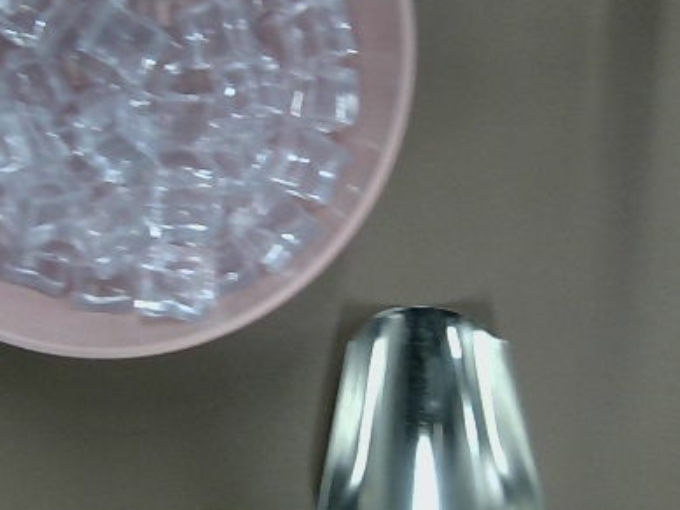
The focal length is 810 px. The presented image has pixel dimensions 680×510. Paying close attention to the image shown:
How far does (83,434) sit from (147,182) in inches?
5.18

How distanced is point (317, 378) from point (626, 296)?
0.151 metres

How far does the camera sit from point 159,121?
308mm

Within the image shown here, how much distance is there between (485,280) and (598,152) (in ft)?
0.259

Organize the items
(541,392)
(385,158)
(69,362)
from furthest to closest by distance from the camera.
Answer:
(541,392), (69,362), (385,158)

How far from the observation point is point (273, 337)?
1.210 ft

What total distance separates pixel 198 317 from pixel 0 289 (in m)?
0.070

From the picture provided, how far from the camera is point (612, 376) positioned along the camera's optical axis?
38.8 centimetres

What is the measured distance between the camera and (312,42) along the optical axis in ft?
1.013

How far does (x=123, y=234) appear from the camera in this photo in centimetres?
29.7

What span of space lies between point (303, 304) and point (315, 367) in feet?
0.098

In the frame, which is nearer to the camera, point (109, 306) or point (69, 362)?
point (109, 306)

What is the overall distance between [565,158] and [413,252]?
0.272 feet

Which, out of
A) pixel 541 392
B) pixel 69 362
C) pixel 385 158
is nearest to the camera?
pixel 385 158

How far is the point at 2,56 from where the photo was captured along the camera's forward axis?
30.0 cm

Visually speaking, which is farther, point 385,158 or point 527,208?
point 527,208

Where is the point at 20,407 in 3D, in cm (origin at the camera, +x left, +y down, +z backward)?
(14.4, 6.9, -35.8)

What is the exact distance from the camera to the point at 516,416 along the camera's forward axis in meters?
0.365

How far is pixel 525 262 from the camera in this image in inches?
14.97

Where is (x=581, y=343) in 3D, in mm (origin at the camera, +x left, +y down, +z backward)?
(-114, 42, -385)

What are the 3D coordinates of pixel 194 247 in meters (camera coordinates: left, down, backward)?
(0.054, -0.003, -0.297)

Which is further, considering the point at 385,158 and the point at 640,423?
the point at 640,423

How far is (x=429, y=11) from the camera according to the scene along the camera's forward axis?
0.370 m
